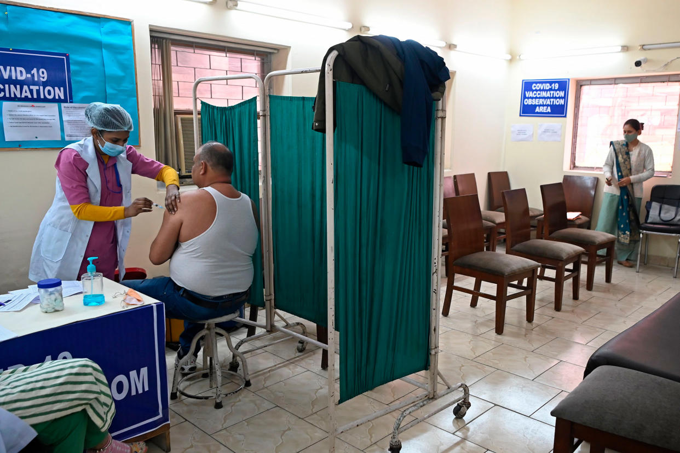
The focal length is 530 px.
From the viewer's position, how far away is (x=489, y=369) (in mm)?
3152

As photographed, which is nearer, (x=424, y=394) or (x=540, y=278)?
(x=424, y=394)

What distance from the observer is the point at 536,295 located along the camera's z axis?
469 cm

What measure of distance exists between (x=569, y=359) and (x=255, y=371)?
194cm

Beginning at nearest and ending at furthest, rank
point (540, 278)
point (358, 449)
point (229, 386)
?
point (358, 449) → point (229, 386) → point (540, 278)

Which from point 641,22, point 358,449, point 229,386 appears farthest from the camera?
point 641,22

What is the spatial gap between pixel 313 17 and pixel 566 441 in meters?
3.68

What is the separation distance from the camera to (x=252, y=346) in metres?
3.49

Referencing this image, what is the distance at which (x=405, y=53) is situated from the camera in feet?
6.97

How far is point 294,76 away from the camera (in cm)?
436

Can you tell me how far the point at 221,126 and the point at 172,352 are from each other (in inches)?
57.6

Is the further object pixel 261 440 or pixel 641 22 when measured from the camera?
pixel 641 22

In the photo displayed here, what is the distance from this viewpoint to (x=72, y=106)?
3.22 m

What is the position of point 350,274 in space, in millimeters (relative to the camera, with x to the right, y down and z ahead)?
(43, 195, 2127)

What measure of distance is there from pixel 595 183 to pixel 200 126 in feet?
14.5

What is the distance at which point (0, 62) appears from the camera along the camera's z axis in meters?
2.94

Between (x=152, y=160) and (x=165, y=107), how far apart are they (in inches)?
34.3

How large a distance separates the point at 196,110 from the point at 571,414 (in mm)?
2609

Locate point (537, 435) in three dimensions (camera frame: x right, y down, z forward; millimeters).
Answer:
(916, 972, 2447)

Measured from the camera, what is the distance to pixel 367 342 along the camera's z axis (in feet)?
7.41

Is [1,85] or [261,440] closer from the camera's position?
[261,440]

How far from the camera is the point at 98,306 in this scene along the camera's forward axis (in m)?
2.14

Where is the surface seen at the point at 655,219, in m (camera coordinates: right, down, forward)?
(3.22, -0.07, 5.38)
